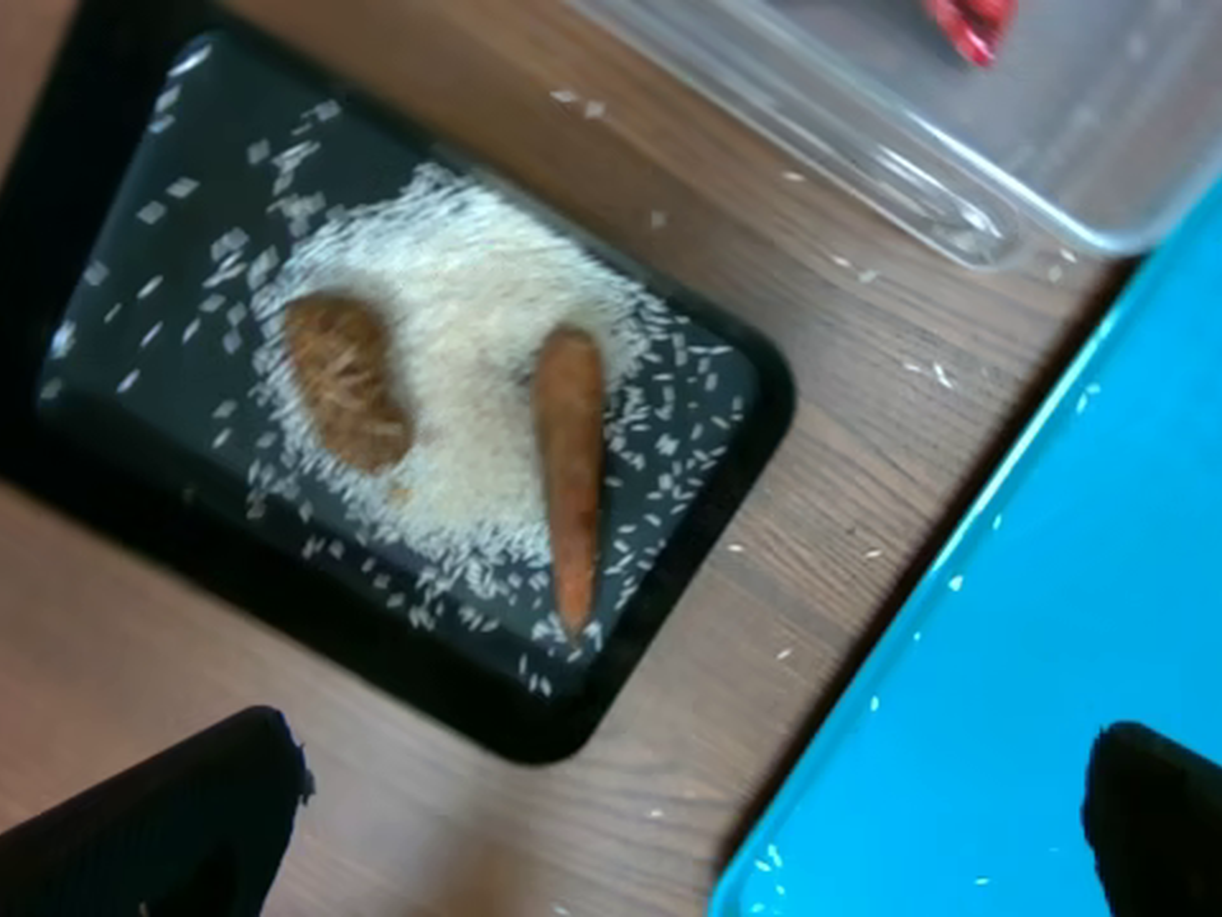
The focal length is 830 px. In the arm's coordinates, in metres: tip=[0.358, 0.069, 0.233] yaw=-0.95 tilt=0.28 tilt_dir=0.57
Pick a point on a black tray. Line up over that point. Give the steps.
Black tray: at (128, 454)
Where the gripper would land: (685, 440)
Gap right in the picture: about -0.222 m
Gap up in the picture: about -0.008 m
Picture right, in the arm's axes = (cos(yaw), sin(yaw)) = (cos(-0.95), sin(-0.95)) = (0.582, -0.813)
Picture up, in the arm's axes = (-sin(yaw), cos(yaw)) = (0.813, 0.582)
Move = gap right * picture right + gap up * picture up = -0.222 * (0.582, -0.813) + (-0.008) * (0.813, 0.582) = (-0.136, 0.176) m
New position = tip + move = (0.358, 0.069) + (-0.136, 0.176) = (0.222, 0.245) m
Length of the move = sqrt((-0.136)^2 + 0.176^2) = 0.222 m
Already lined up (within 0.02 m)? 0.222 >= 0.02, so no
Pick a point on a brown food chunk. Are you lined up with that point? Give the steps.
Brown food chunk: at (332, 327)
Where the gripper would land: (685, 440)
Gap right in the picture: about -0.126 m
Gap up in the picture: about 0.044 m
Picture right, in the arm's axes = (cos(yaw), sin(yaw)) = (cos(-0.95), sin(-0.95)) = (0.582, -0.813)
Picture up, in the arm's axes = (-sin(yaw), cos(yaw)) = (0.813, 0.582)
Move = gap right * picture right + gap up * picture up = -0.126 * (0.582, -0.813) + 0.044 * (0.813, 0.582) = (-0.038, 0.128) m
New position = tip + move = (0.358, 0.069) + (-0.038, 0.128) = (0.320, 0.197) m
Length of the move = sqrt((-0.038)^2 + 0.128^2) = 0.134 m
Lined up (within 0.02 m)? 0.134 >= 0.02, so no
